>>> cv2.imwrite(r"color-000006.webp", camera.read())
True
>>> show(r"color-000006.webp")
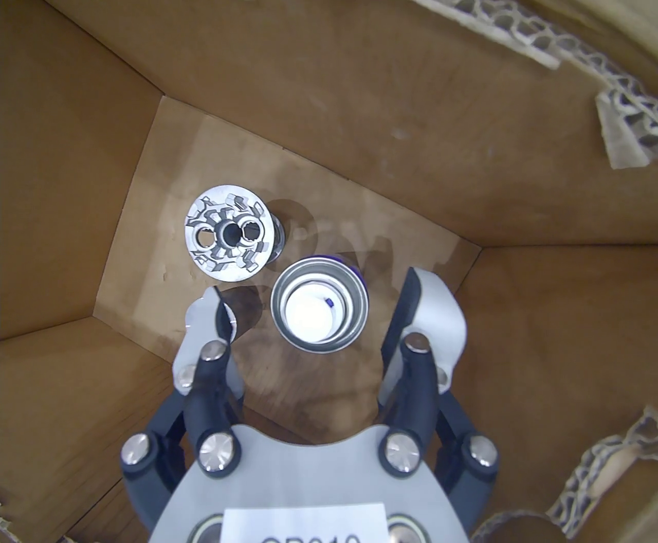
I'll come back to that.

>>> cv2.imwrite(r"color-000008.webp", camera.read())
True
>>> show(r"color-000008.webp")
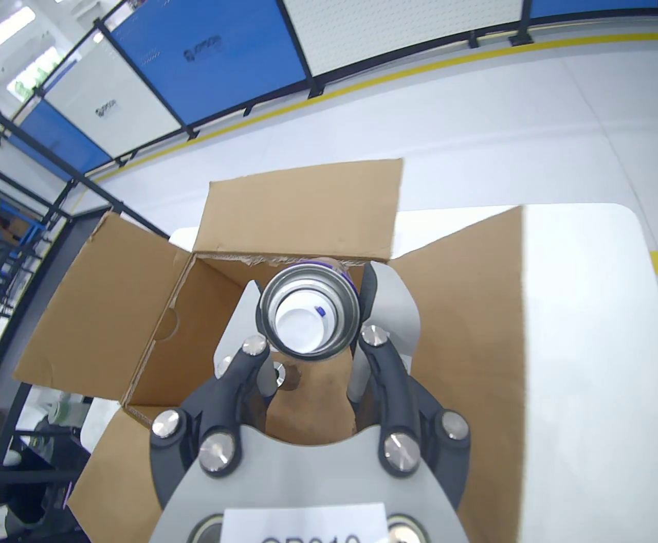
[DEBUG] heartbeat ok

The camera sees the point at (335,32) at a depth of 65.9in.
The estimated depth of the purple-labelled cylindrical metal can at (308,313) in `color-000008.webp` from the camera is 3.5in.
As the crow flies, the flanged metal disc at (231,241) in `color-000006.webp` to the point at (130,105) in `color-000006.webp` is 5.8in.
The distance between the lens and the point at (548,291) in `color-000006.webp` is 4.5in.
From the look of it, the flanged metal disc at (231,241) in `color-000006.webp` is 6.1in from the camera.
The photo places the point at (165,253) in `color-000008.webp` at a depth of 14.2in.
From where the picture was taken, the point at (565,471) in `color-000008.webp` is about 9.5in away.
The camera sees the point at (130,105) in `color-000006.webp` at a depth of 7.1in.
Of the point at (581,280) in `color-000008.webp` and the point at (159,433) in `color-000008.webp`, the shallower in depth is the point at (159,433) in `color-000008.webp`.
